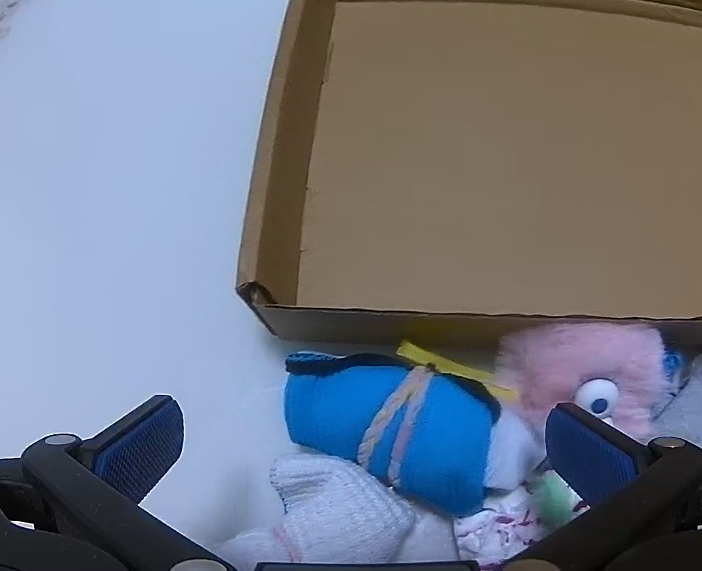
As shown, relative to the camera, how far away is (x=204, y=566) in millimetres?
63

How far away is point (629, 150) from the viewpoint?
0.26 m

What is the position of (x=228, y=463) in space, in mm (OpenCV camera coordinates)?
(-52, 75, 226)

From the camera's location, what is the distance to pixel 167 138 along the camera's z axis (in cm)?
29.9

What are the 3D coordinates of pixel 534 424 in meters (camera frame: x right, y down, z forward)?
(0.064, 0.049, 0.187)

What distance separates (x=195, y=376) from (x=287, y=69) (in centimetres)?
14.4

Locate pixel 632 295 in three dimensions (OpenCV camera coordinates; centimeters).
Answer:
(12.4, 0.5, 22.7)

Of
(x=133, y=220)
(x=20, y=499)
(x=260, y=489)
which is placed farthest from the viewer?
(x=133, y=220)

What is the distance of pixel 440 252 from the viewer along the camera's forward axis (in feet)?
0.81

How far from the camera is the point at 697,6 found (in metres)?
0.29

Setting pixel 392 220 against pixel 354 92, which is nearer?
pixel 392 220

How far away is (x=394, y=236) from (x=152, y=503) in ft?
0.52

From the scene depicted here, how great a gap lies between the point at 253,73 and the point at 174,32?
0.259ft

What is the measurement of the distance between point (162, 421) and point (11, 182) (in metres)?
0.26

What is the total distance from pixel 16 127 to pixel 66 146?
0.187ft

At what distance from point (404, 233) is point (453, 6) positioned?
0.16 m

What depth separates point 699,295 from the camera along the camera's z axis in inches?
8.81

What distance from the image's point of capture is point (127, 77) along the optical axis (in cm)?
32.5

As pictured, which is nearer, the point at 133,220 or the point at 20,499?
the point at 20,499

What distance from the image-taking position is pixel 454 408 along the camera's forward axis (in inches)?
6.99

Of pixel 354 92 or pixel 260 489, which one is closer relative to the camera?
pixel 260 489

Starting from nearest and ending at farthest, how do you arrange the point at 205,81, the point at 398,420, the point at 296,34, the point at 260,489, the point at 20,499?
the point at 20,499 < the point at 398,420 < the point at 260,489 < the point at 296,34 < the point at 205,81

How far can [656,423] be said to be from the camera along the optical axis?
18.1 cm
